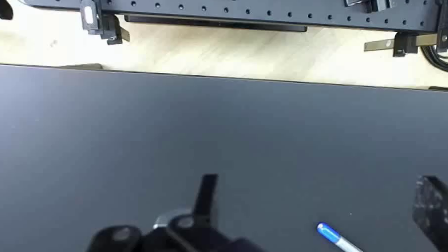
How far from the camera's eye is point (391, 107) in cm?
56.8

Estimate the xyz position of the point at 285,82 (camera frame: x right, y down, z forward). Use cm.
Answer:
(9.2, -6.4, 54.2)

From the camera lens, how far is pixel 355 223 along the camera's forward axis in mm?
600

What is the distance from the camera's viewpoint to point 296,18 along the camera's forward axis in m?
0.52

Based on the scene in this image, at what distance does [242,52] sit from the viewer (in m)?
1.28

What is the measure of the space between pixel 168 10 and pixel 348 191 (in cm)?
39.4

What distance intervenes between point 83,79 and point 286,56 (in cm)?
90.9

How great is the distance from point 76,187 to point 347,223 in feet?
1.42

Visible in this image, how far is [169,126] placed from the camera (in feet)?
1.75

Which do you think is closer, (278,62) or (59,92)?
(59,92)

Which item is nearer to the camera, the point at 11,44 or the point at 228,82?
the point at 228,82

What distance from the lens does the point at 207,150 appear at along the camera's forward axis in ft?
1.79

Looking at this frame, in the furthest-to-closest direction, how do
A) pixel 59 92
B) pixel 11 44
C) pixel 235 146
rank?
pixel 11 44
pixel 235 146
pixel 59 92

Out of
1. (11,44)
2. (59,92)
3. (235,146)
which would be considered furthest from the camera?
(11,44)

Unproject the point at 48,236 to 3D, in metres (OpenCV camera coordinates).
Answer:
(-0.254, 0.161, 0.542)

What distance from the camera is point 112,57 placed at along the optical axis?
4.072 feet

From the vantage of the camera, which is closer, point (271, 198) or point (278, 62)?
point (271, 198)

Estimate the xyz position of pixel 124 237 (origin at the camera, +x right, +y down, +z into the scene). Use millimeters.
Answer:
(-29, 33, 107)

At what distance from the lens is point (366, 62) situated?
132.1 centimetres

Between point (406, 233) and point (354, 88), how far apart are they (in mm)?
287

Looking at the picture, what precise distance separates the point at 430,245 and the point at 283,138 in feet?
1.17

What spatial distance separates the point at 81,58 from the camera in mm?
1232

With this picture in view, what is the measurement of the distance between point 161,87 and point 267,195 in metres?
0.23
